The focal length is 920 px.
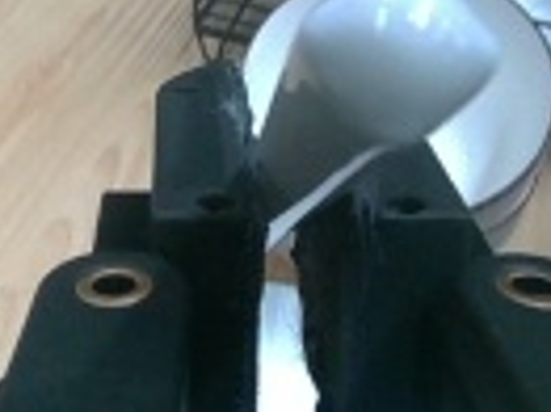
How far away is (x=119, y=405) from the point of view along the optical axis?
62 millimetres

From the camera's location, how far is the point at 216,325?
0.271ft

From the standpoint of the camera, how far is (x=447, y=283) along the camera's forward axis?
0.08m

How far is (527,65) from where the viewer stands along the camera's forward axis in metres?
0.34

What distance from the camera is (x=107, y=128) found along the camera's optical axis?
445 millimetres

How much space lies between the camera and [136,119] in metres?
0.45

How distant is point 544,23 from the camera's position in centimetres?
41.2

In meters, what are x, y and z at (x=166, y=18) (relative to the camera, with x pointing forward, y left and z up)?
(0.505, 0.062, 0.106)

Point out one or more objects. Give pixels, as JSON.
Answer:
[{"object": "white ceramic spoon", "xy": [376, 60]}]

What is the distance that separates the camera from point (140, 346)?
2.66 inches

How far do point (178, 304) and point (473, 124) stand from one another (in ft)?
0.98

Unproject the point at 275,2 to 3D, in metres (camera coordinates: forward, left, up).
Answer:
(0.501, 0.001, 0.113)

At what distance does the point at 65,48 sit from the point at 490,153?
24.7 centimetres
